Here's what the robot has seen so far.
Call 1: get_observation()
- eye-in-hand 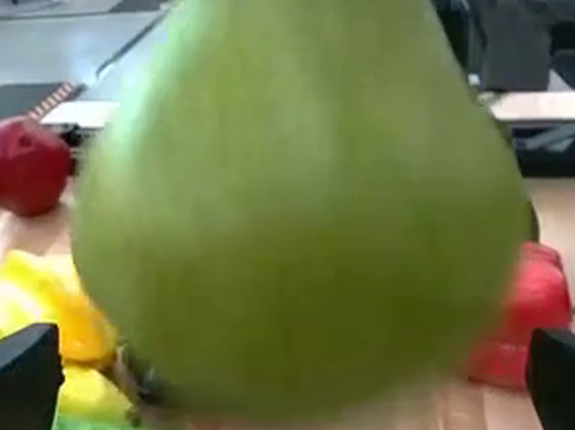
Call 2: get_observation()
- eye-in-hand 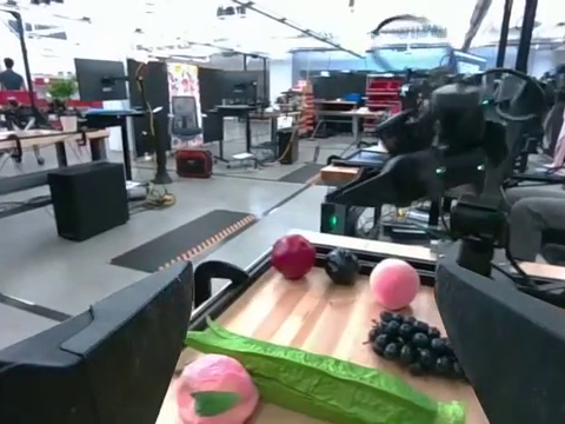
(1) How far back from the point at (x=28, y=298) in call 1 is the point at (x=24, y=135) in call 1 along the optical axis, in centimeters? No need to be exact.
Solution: 17
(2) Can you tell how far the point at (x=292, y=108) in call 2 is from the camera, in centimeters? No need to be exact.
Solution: 575
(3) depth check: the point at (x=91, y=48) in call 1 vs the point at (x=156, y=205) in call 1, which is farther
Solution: point at (x=91, y=48) in call 1
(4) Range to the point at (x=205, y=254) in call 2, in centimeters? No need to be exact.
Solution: 291
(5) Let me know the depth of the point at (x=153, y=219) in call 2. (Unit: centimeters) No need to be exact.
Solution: 373
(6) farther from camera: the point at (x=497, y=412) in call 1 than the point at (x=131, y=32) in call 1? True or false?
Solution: False.
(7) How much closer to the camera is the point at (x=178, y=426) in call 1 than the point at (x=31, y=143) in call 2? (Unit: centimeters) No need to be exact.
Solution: 270
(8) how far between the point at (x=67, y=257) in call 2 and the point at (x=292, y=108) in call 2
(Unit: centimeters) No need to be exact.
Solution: 386
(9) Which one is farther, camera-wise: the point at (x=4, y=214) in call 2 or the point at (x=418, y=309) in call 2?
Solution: point at (x=4, y=214) in call 2
